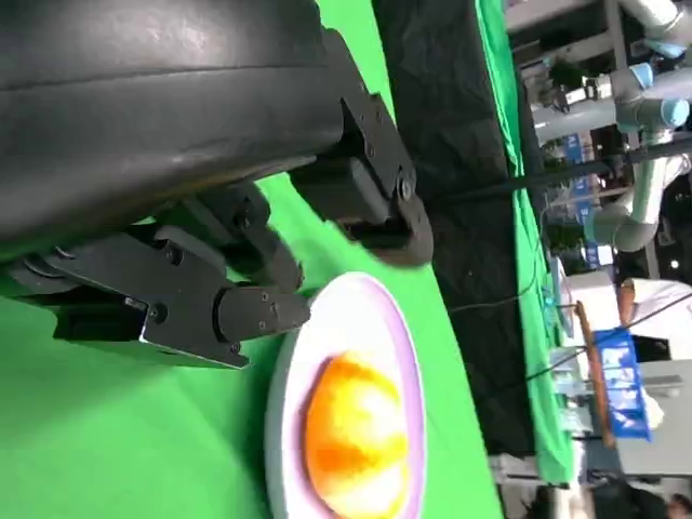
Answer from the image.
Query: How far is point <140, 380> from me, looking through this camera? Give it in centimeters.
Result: 16
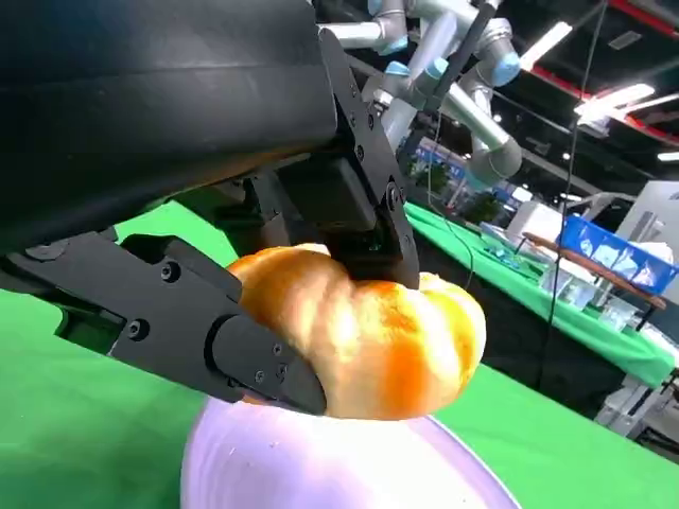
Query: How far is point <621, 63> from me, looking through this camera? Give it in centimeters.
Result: 490
